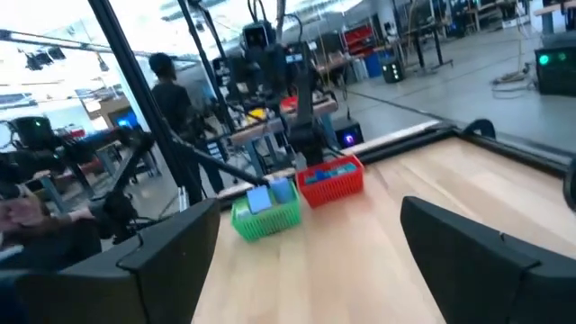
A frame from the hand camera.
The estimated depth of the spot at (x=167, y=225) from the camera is 8 cm.
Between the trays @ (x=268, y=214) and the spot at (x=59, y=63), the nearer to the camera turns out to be the trays @ (x=268, y=214).
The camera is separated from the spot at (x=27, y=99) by 432 cm.
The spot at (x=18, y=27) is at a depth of 390 cm.
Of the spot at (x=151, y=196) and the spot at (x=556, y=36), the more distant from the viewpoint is the spot at (x=151, y=196).
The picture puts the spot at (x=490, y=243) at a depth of 7 cm.
